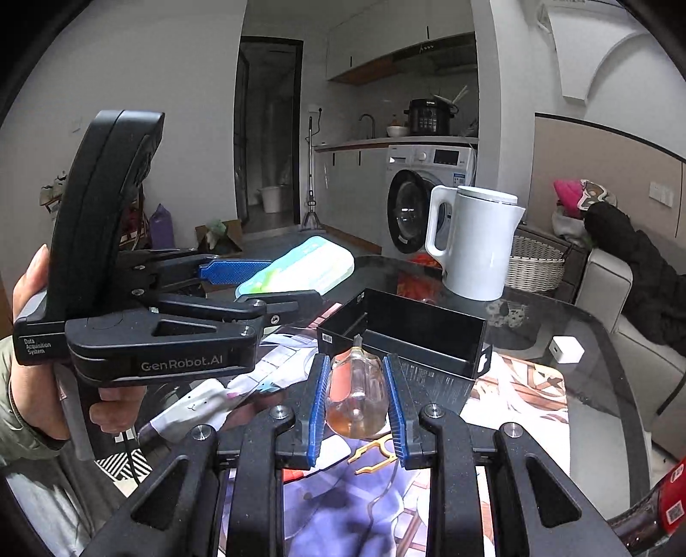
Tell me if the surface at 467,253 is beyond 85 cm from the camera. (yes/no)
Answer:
no
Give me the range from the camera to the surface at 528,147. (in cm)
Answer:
about 109.7 cm
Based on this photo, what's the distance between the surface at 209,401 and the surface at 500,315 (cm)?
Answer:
about 50.2 cm
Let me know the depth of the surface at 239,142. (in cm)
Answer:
about 233.3 cm
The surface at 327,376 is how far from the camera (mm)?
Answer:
about 108 mm
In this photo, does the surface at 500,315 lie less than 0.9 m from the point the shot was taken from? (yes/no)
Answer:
yes
